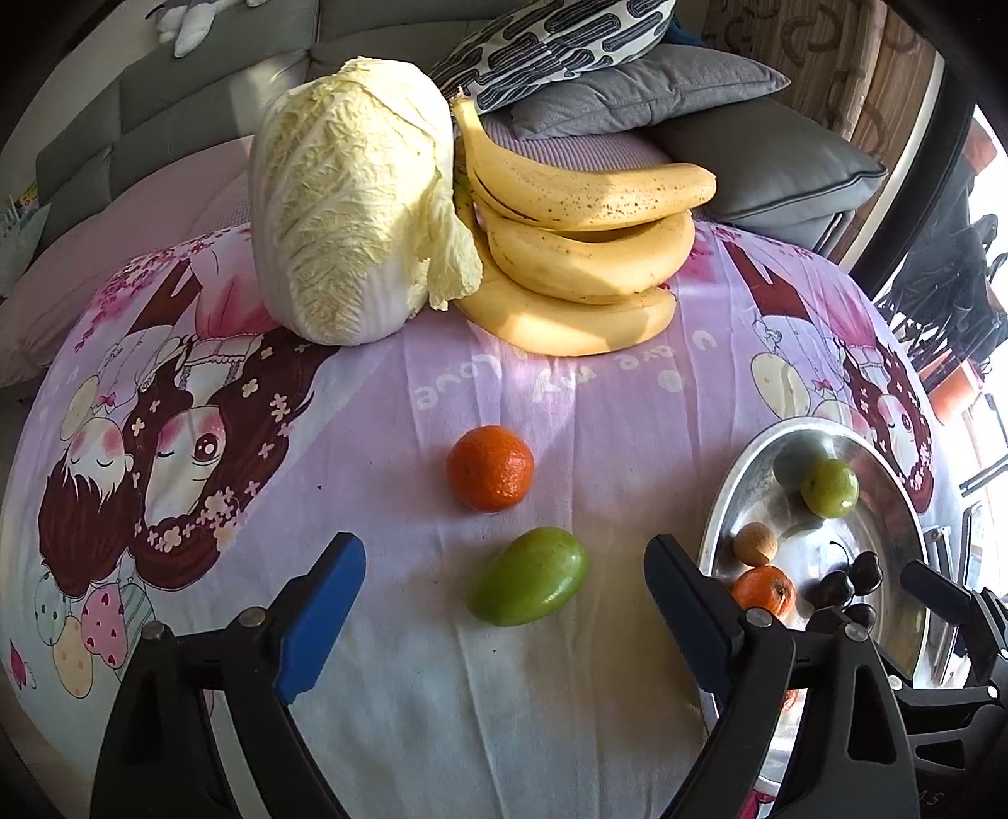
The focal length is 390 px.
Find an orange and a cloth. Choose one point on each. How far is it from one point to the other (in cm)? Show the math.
Orange: at (491, 465), depth ≈ 16.6 cm
Cloth: at (173, 501), depth ≈ 17.5 cm
Difference across the image ≈ 20.5 cm
Depth difference = 17.5 - 16.6 = 0.9 cm
Straight-line distance = √(difference across the image² + depth difference²) = √(20.5² + 0.9²) = 20.5 cm
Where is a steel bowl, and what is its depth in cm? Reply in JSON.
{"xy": [761, 484], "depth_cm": 19.2}
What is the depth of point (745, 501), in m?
0.19
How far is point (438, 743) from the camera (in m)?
0.13
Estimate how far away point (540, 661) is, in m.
0.15
